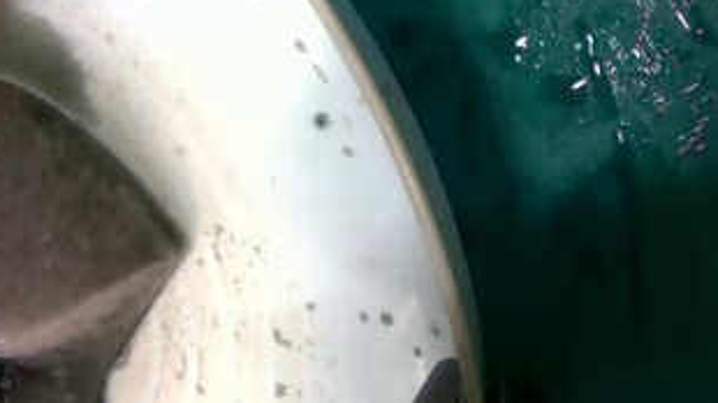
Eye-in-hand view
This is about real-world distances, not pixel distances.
Q: How far is the point at (487, 387) to the point at (52, 184)?
A: The distance is about 6.8 centimeters.
Q: Which sits in front relative to the camera, the point at (31, 362) or the point at (406, 397)?
A: The point at (406, 397) is nearer.
Q: Farther one, the point at (672, 286) or the point at (211, 251)?
A: The point at (211, 251) sits farther back.
